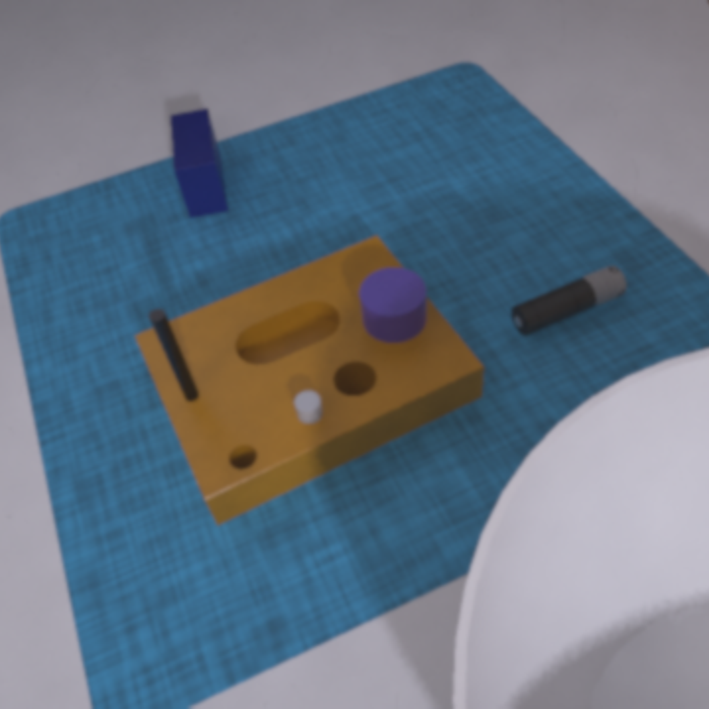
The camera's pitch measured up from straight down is 39 deg.
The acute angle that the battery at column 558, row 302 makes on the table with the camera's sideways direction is 24 deg.
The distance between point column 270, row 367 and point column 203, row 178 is 7 inches.
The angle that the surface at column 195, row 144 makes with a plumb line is 90 deg.
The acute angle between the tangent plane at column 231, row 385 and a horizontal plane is 0 deg.
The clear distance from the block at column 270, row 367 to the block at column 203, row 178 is 4 inches.
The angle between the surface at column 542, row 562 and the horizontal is 70 deg.
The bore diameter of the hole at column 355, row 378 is 1 inch.
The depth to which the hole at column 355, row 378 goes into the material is 1 inch.
